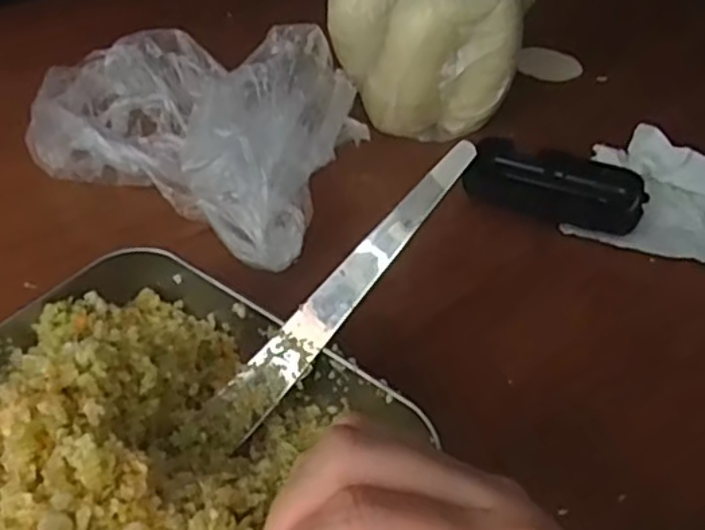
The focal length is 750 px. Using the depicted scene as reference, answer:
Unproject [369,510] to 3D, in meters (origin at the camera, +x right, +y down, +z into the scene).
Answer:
(0.004, 0.059, 0.185)

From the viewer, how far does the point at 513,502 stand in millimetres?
201

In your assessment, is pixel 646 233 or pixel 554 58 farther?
pixel 554 58

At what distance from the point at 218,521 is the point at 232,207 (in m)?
0.18

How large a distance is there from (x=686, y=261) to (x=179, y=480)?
0.31m

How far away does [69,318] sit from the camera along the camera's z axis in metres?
0.35

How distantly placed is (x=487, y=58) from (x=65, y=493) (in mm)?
371

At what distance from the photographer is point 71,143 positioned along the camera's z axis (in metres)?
0.45

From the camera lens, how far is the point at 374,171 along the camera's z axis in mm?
519

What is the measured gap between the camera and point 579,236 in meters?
0.46

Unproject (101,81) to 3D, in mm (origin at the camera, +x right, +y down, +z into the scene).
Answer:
(-173, -127, 517)

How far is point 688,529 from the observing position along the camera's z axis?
348 millimetres

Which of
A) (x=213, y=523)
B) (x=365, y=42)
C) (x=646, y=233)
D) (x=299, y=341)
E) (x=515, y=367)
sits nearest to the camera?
(x=213, y=523)

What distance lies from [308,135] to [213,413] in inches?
6.81

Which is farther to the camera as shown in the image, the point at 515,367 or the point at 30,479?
the point at 515,367

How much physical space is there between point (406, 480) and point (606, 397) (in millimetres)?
213

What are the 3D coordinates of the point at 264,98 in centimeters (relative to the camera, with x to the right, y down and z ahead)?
(-5.0, -9.5, 42.7)

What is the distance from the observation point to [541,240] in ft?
1.51

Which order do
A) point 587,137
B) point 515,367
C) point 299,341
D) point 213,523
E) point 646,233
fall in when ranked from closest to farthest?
1. point 213,523
2. point 299,341
3. point 515,367
4. point 646,233
5. point 587,137

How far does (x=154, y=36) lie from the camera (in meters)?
0.50

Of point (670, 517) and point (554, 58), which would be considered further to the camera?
point (554, 58)

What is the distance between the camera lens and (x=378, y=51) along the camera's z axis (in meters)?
0.52

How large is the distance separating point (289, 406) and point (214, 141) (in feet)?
0.51
